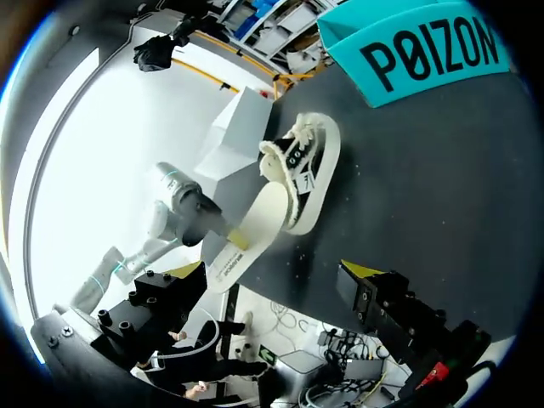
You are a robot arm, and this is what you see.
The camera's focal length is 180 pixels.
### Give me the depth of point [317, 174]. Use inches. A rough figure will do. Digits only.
12

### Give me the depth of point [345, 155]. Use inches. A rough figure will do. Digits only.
12

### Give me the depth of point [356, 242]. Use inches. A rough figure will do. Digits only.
10

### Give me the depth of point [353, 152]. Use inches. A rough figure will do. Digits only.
12

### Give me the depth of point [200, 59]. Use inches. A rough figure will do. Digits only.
63

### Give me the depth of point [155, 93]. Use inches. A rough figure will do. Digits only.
52

